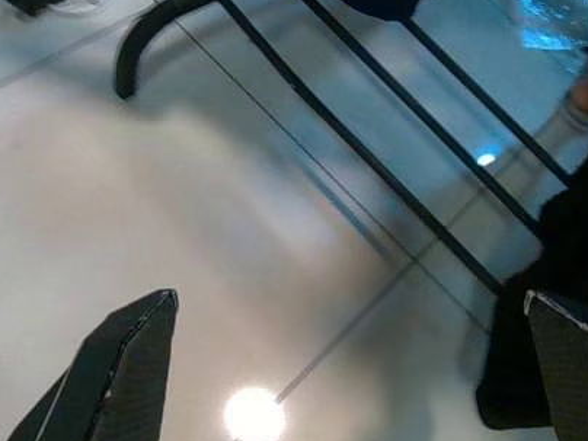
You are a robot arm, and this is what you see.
[INFO] nearer to lens (the floor bars located at x=415, y=105 / the point at x=351, y=383): the point at x=351, y=383
